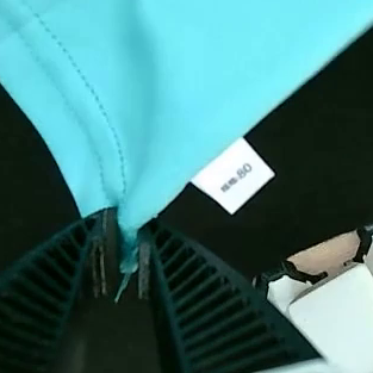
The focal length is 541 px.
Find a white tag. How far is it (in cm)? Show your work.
Pixel: (232, 175)
Edge pixels: (212, 197), (258, 156)
Size in the image = √((258 − 212)² + (197 − 156)²) = 62 px
Real size ≈ 2.6 cm
Distance from the camera = focal length × real size ÷ size in the image = 541 × 2.6 ÷ 62 = 22.7 cm
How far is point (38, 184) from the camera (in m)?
0.210
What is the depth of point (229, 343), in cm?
8.9
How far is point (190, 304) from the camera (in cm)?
9.8
